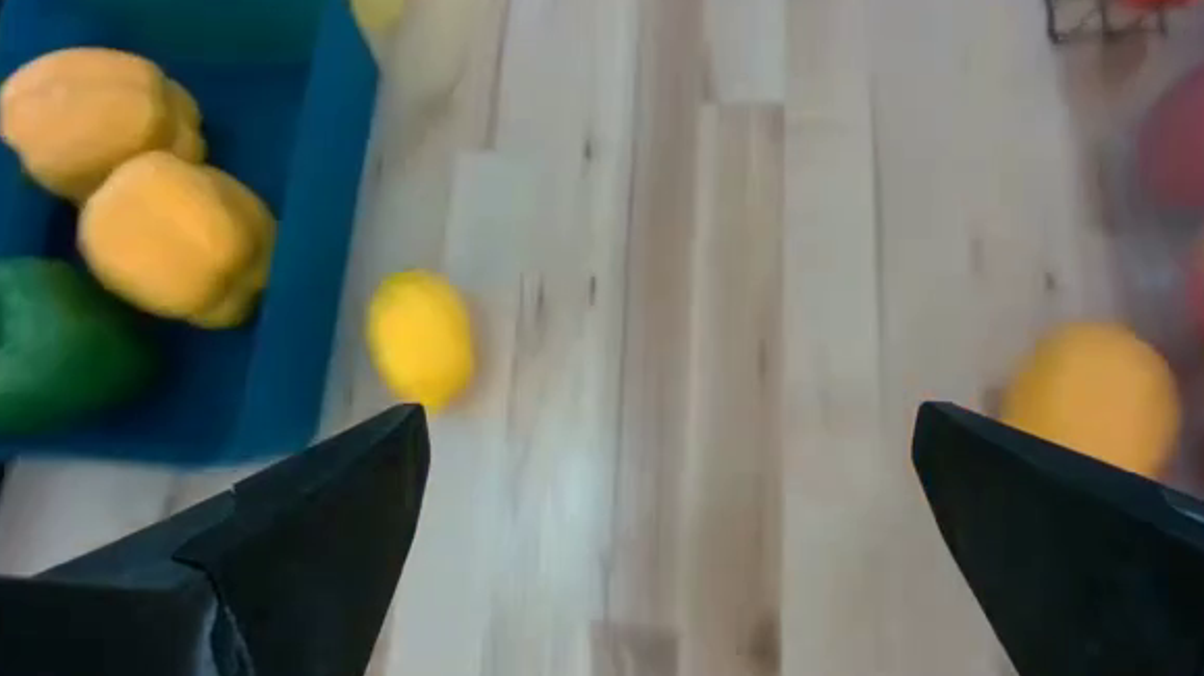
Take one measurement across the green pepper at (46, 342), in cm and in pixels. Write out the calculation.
Physical size: about 7.7 cm
Edge pixels: (46, 261), (46, 429)
Size in pixels = 429 - 261 = 168 px
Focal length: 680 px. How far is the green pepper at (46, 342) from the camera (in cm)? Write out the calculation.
Depth = focal length * physical size / size in pixels = 680 * 7.7 / 168 = 31.2 cm
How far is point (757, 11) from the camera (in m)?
0.367
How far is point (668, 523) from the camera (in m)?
0.306
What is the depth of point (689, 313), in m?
0.329
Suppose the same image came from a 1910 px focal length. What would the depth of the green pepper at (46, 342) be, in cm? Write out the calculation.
Depth = focal length * physical size / size in pixels = 1910 * 7.7 / 168 = 87.5 cm
